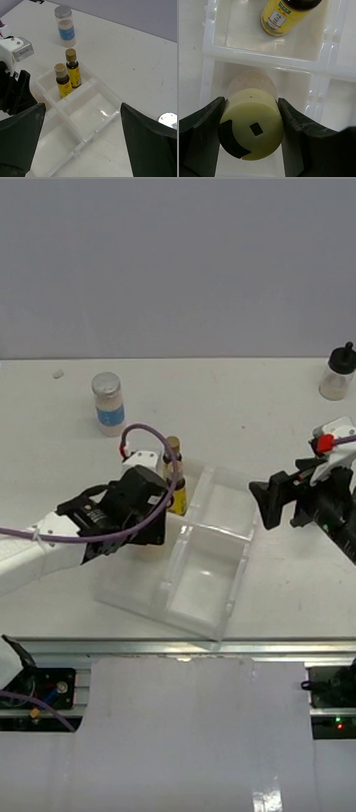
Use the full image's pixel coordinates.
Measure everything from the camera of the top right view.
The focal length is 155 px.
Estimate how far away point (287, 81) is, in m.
0.231
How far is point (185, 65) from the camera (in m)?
0.223
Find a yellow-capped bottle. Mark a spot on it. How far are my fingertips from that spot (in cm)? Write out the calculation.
Where the fingertips would meet: at (251, 101), depth ≈ 14.9 cm
Yellow-capped bottle: at (252, 125), depth ≈ 10.4 cm
Forward = object depth - fingertip depth = 10.4 - 14.9 = -4.5 cm
Right of the fingertips ≈ 0.2 cm
Down from the fingertips ≈ 1.1 cm
Straight-line distance = √(forward² + right² + down²) = √((-4.5)² + 0.2² + 1.1²) = 4.6 cm
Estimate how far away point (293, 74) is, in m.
0.209
